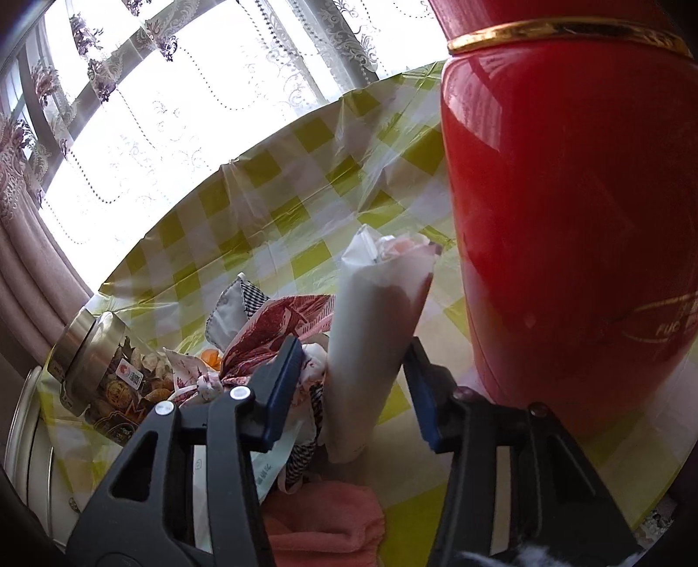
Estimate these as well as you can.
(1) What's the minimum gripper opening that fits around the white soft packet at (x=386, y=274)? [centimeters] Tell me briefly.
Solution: Maybe 3 cm.
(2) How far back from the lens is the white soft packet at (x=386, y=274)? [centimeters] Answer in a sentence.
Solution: It's roughly 9 cm from the lens.
